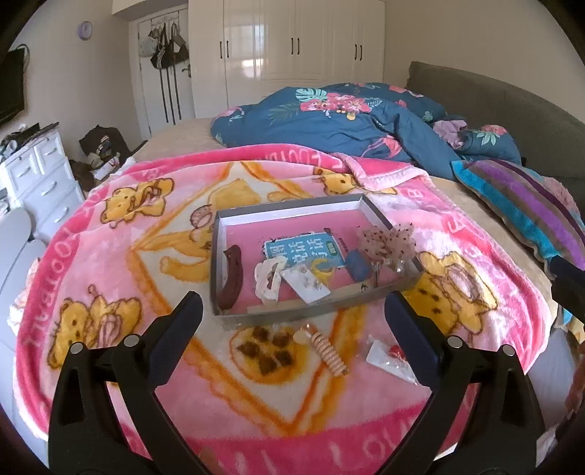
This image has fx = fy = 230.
- depth of the brown hair clip at column 232, row 278: 31cm.
- depth of the frilly pink bow at column 386, row 241: 32cm.
- depth of the earring card at column 306, row 284: 29cm.
- depth of the white clip at column 270, row 275: 31cm.
- depth of the pink blanket at column 146, row 256: 35cm.
